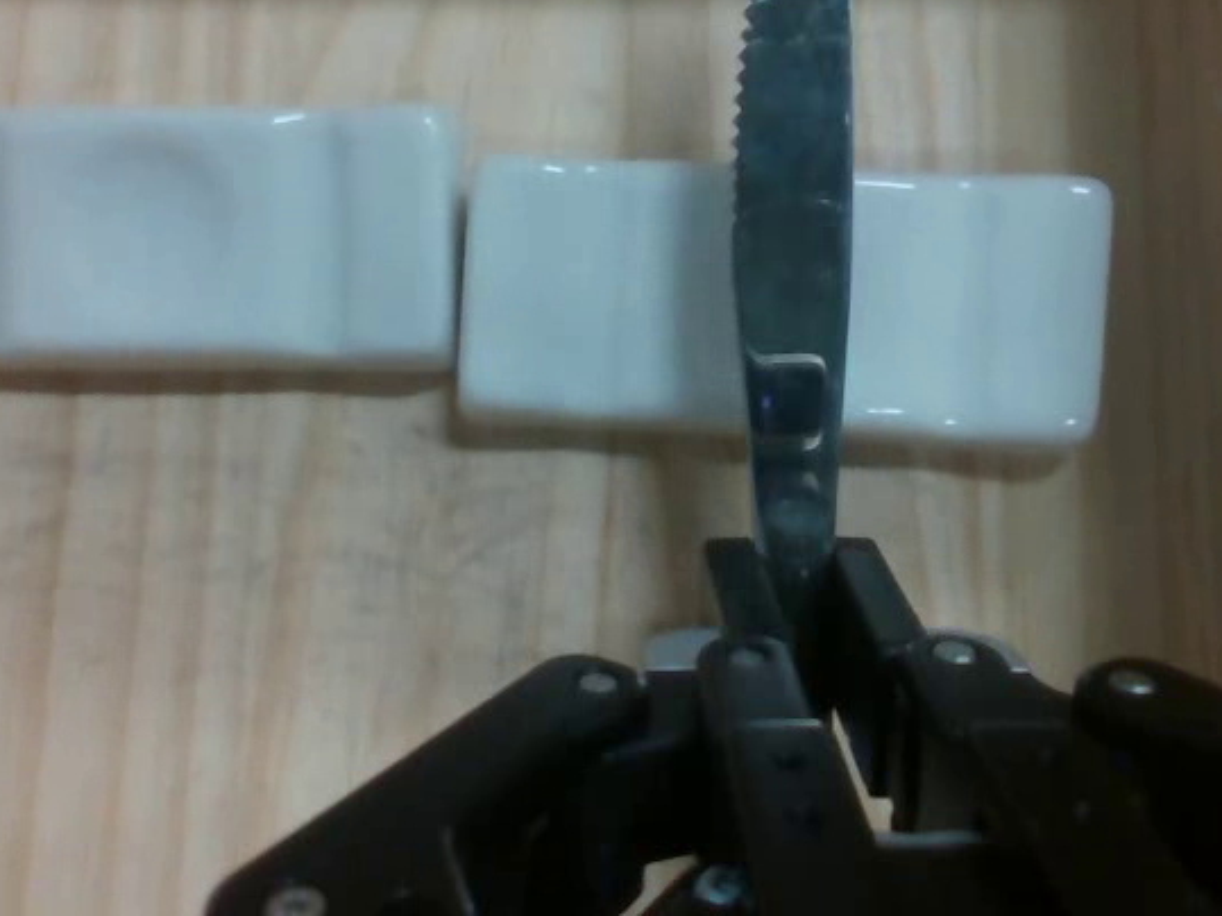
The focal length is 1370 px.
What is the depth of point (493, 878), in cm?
11.4
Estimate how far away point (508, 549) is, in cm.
24.5
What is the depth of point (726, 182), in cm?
23.0
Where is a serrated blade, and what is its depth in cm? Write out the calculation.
Location: (794, 123)
Edge pixels: (737, 208), (849, 208)
Size in the image = 849 - 737 = 112 px
Actual size: about 1.4 cm
Distance = focal length * actual size / size in the image = 1370 * 1.4 / 112 = 17.1 cm
